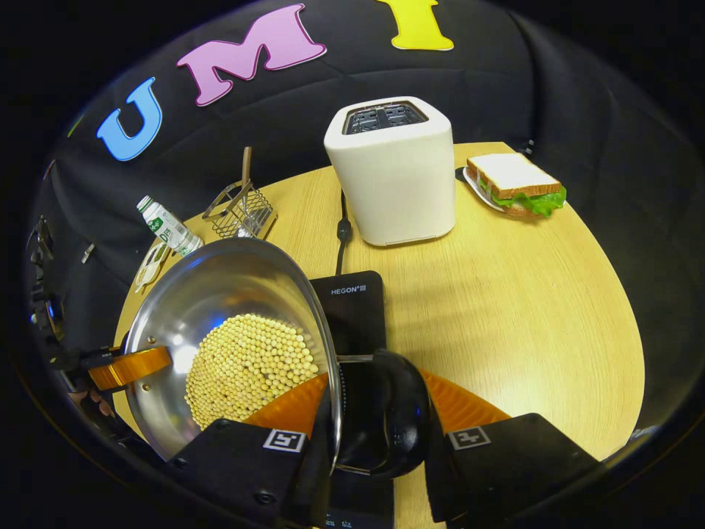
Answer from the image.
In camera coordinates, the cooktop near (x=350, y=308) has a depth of 8.1 inches.
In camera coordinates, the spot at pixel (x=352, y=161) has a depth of 7.4 inches.
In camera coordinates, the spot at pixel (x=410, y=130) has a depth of 6.3 inches.
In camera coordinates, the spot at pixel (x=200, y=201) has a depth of 27.0 inches.
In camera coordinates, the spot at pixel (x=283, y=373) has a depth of 6.5 inches.
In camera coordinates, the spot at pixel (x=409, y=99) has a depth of 9.5 inches.
